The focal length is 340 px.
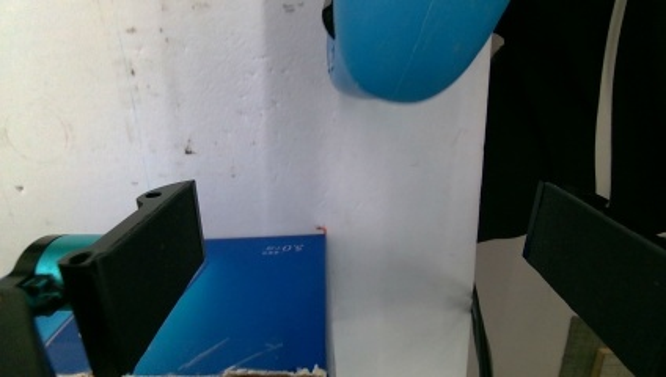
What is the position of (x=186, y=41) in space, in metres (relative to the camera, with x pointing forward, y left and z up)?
(0.271, 0.118, 0.117)

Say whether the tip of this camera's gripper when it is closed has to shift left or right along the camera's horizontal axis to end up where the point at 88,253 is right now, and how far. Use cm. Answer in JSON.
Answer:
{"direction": "left", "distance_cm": 5.5}

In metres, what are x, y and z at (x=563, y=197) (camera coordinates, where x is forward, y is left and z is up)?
(0.086, -0.058, -0.002)

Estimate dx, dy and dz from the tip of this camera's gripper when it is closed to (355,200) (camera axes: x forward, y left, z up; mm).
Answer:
(194, -11, -3)

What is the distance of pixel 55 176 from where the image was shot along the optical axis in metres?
0.297

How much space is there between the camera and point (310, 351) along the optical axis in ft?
0.553

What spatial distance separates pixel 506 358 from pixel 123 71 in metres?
1.306

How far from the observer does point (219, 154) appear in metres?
0.295

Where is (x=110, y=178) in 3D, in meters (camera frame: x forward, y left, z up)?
(0.298, 0.196, 0.009)

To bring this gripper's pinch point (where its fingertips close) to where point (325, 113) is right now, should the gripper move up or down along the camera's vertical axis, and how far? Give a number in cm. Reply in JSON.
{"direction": "up", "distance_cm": 7.0}

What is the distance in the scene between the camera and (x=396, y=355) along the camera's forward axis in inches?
13.88

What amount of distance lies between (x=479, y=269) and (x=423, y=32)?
105.1cm

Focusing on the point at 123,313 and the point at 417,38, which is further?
the point at 417,38

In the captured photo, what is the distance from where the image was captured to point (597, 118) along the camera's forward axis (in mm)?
350

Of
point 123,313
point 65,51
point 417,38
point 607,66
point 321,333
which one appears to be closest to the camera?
point 123,313

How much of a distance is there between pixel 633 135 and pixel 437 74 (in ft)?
1.121

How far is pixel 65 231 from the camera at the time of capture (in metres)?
0.310

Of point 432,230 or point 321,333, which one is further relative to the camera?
point 432,230

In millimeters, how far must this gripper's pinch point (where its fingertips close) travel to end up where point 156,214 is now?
62

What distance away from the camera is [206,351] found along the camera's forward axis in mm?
171

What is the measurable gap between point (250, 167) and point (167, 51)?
11.3 centimetres

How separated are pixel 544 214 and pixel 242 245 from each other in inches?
9.81

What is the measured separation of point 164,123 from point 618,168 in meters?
0.458

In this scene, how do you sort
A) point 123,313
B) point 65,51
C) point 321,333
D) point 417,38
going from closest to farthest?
1. point 123,313
2. point 417,38
3. point 321,333
4. point 65,51

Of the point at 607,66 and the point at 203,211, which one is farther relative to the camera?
the point at 607,66

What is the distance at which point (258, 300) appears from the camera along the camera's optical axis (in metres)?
0.212

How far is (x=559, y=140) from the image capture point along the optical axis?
36.1cm
